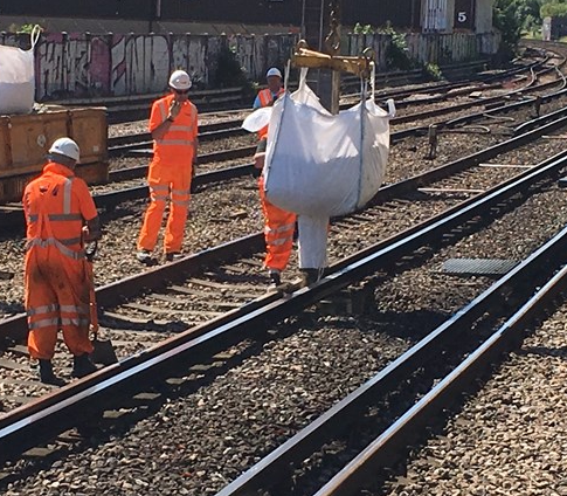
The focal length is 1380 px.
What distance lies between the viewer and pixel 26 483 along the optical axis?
274 inches

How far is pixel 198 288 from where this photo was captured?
38.4ft

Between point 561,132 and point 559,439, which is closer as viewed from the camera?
point 559,439

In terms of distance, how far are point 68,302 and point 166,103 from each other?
399cm

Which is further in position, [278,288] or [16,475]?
[278,288]

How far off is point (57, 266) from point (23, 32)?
24790 millimetres

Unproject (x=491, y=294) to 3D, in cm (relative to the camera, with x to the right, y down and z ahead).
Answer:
(172, 38, 1141)

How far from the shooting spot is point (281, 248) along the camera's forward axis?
37.4 ft

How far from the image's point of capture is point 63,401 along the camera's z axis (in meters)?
7.88

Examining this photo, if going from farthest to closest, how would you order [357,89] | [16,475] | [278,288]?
1. [357,89]
2. [278,288]
3. [16,475]

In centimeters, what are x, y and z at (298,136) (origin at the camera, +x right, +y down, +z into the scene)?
(12, -87, 1077)

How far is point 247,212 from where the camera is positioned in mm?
15945

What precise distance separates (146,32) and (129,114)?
61.1ft

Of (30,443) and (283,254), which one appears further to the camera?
(283,254)

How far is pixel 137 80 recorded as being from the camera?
111ft

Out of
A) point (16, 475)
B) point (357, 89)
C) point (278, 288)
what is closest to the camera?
point (16, 475)

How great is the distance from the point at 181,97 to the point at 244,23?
38.1 metres

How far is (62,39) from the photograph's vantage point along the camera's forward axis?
31346 millimetres

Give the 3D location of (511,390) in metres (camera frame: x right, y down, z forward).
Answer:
(1.48, 0.92, 8.99)

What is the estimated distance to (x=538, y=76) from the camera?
177 feet

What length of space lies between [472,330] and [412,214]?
5.89m

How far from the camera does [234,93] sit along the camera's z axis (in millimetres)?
36063

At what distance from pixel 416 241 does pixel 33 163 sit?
4.11m
